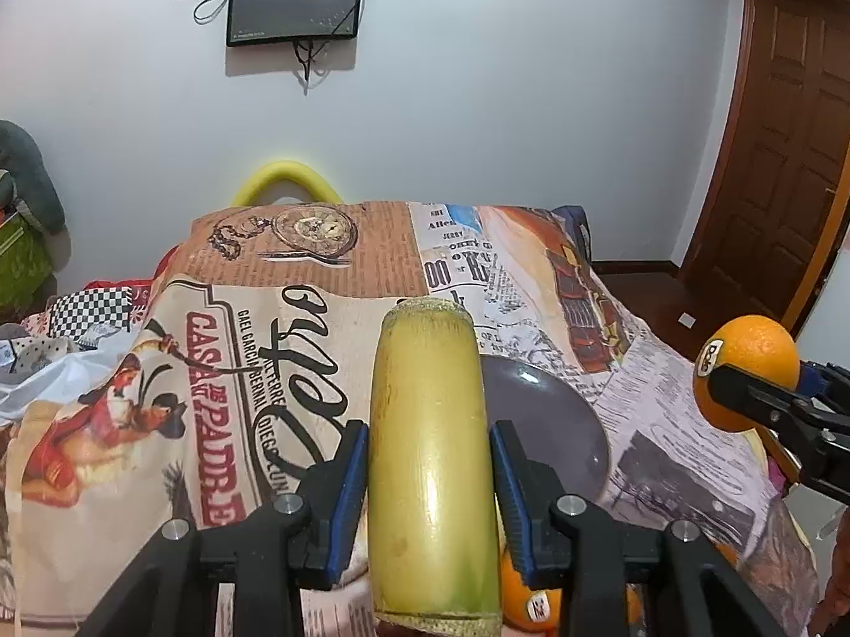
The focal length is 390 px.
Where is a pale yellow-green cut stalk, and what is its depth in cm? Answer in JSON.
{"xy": [432, 524], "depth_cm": 8.8}
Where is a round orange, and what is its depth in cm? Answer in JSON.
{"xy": [755, 345], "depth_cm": 13.1}
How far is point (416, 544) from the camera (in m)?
0.086
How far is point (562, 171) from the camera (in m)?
1.465
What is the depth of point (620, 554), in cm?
5.9
